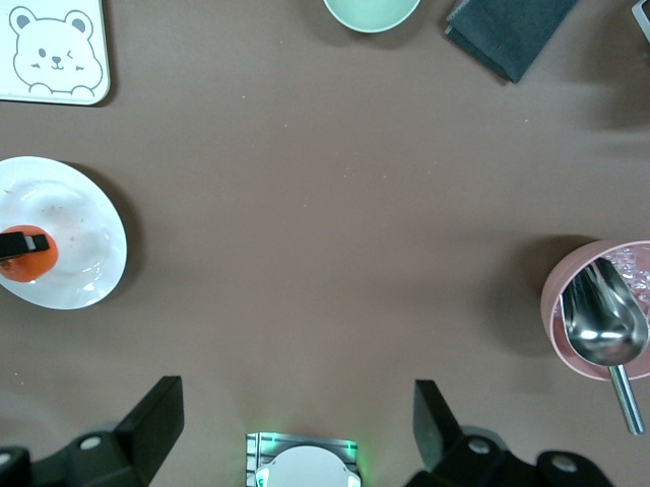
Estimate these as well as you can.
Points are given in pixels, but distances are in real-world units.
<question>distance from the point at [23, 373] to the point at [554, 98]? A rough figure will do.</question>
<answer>It comes to 92 cm.</answer>
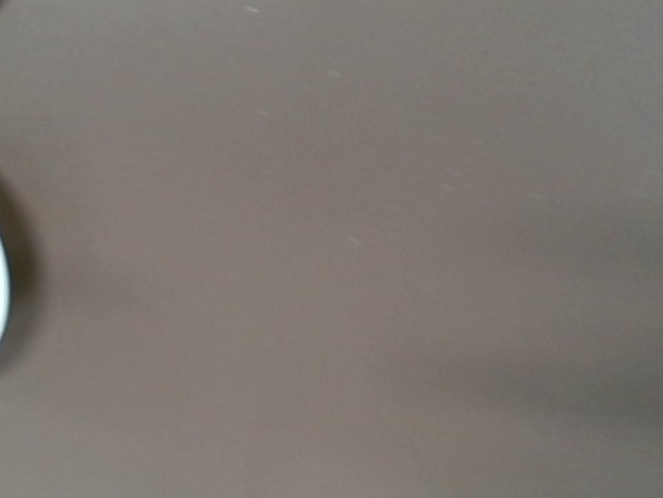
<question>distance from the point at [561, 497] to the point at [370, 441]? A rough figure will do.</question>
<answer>It comes to 15 cm.</answer>
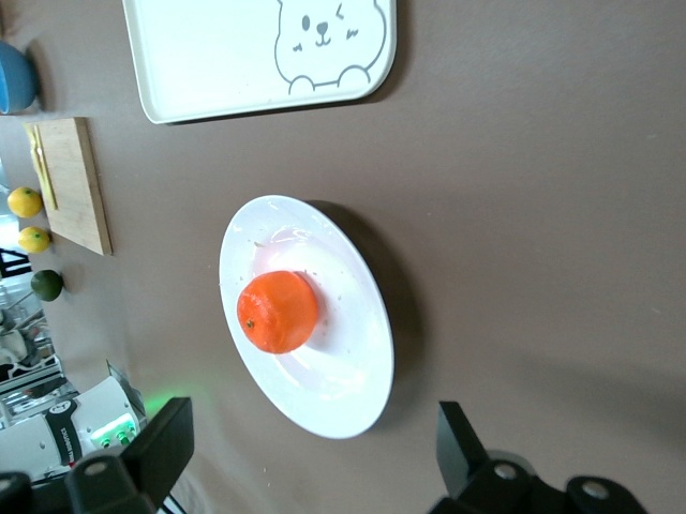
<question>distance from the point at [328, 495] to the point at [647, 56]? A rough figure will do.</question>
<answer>It comes to 48 cm.</answer>
